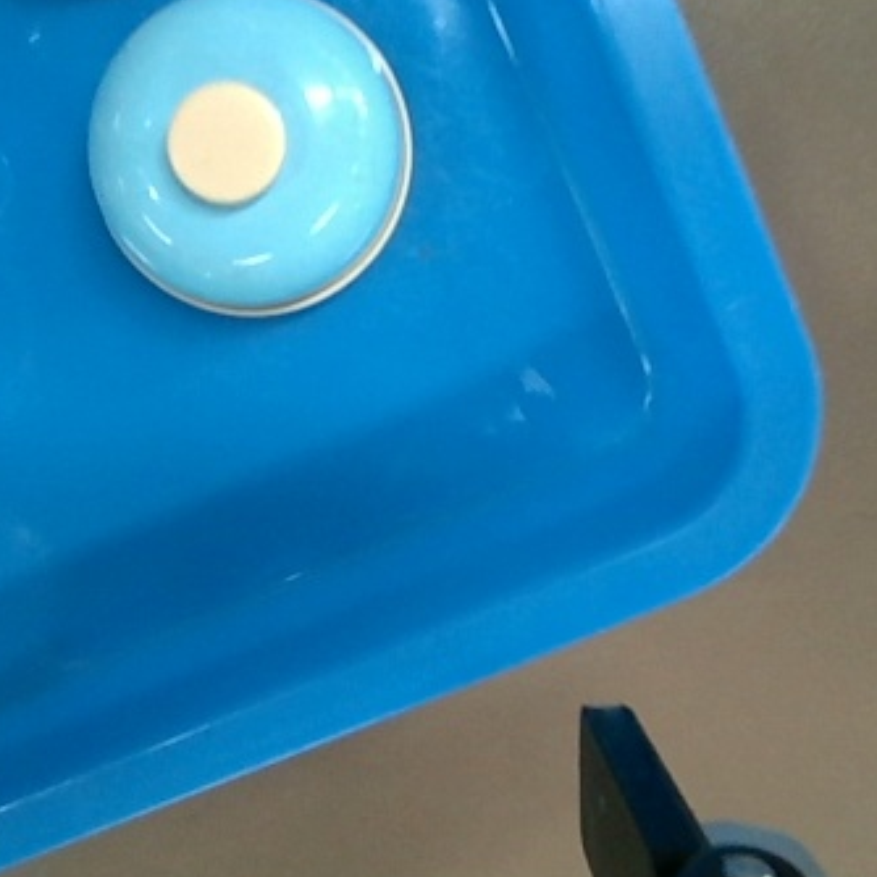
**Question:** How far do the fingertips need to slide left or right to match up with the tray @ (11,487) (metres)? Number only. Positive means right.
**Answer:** -0.063

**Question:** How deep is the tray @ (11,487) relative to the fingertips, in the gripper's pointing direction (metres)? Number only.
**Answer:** 0.066

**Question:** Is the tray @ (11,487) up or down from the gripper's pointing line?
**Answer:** up

